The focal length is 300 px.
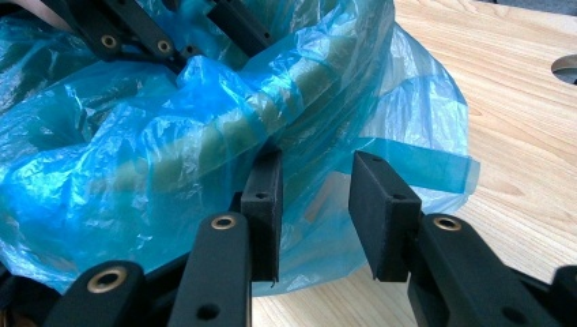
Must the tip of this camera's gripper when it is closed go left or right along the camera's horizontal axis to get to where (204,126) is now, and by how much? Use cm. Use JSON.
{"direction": "left", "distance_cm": 3.3}

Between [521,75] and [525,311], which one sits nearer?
[525,311]

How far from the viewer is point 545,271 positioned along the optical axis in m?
0.204

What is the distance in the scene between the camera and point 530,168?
249 mm

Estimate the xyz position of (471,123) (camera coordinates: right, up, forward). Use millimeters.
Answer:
(182, 39, 291)

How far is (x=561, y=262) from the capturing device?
0.670 feet

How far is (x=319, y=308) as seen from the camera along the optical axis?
0.229 metres

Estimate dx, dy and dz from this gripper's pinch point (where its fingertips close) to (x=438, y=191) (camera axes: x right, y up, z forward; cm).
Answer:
(6.5, -0.7, 3.1)

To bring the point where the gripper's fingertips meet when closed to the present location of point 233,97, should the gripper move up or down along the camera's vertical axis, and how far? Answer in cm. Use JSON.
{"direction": "up", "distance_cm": 2.6}

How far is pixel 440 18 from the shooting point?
0.404 meters

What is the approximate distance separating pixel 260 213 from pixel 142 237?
0.145 feet

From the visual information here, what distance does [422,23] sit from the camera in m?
0.409

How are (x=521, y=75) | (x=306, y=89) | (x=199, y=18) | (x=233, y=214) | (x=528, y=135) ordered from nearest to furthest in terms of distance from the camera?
(x=233, y=214), (x=306, y=89), (x=199, y=18), (x=528, y=135), (x=521, y=75)

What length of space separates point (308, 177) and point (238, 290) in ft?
0.255

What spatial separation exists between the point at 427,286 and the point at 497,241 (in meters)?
0.203

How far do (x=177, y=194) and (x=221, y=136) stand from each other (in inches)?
0.89

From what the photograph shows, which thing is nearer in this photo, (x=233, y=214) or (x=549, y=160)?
(x=233, y=214)

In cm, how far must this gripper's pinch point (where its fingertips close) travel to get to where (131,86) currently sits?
9.7

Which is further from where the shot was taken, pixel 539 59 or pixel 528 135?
pixel 539 59

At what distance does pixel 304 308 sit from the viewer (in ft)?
0.760

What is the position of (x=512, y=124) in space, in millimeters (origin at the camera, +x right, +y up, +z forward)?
(213, 36, 278)

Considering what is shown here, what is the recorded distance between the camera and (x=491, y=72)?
0.322m

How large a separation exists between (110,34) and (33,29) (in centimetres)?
9.8

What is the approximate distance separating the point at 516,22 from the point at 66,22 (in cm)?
45.6

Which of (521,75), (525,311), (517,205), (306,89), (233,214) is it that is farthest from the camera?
(521,75)

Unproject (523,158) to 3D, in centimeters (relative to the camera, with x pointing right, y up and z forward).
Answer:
(20.5, 0.4, 25.5)

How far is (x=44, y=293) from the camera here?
33.3 cm
